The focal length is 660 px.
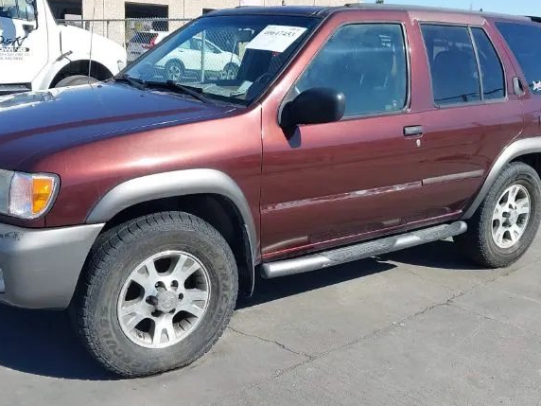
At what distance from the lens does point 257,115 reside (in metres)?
3.51

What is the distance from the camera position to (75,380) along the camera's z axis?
326 centimetres

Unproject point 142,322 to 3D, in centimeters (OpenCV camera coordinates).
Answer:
(-66, 61, 337)

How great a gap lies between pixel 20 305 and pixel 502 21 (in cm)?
413

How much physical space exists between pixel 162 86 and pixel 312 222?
1245mm

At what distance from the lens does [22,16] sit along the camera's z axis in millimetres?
8971

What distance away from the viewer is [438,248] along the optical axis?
5787 millimetres

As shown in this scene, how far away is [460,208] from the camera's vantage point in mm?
4851

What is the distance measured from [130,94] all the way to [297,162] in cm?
109

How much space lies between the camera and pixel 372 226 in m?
4.25

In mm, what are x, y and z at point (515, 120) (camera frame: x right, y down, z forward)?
(1790, -602, 4952)

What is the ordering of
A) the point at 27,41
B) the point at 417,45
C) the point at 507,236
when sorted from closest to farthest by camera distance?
the point at 417,45 < the point at 507,236 < the point at 27,41

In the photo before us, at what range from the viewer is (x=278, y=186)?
3.61 metres

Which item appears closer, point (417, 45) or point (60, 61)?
point (417, 45)

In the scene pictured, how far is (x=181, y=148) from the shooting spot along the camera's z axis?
3.21 meters

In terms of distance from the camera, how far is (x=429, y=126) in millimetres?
4316

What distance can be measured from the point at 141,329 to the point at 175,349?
0.20 m

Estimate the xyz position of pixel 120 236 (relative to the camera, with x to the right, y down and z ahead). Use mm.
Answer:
(-710, 157, 3093)

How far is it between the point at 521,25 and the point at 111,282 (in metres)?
4.02

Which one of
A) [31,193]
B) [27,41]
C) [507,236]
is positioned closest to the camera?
[31,193]

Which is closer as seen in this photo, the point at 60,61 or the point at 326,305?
the point at 326,305

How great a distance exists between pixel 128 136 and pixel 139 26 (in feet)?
109

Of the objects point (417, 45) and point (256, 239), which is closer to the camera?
point (256, 239)
